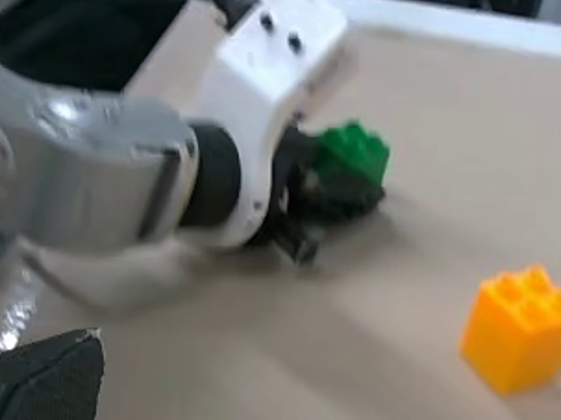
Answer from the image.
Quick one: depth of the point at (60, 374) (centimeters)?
~8.1 cm
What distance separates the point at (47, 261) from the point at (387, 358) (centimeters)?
~15.8 cm
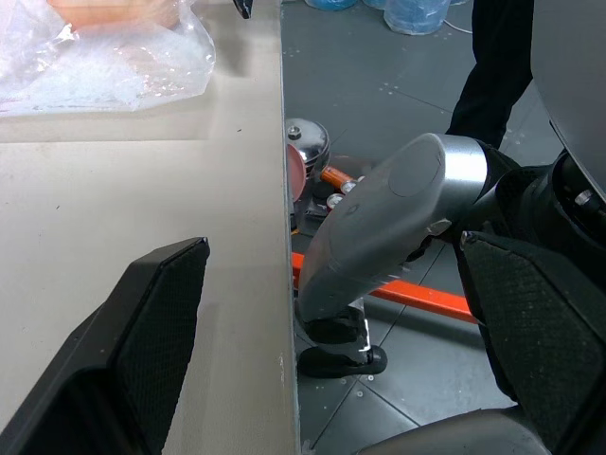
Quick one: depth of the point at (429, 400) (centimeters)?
~77.5 cm
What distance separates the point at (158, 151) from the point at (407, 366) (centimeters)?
~79.7 cm
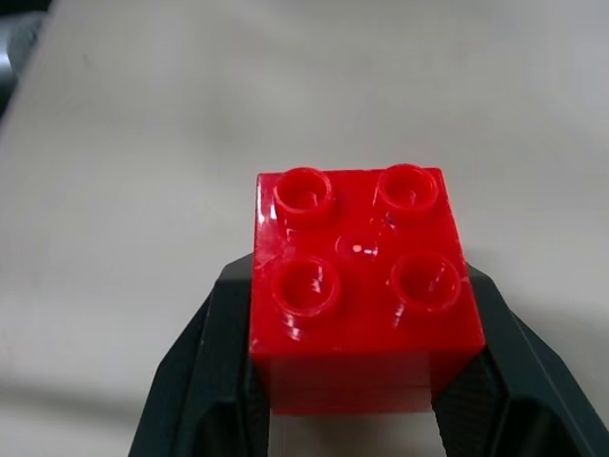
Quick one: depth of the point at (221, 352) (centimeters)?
~6.5 cm
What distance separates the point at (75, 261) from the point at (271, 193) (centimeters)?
~6.1 cm
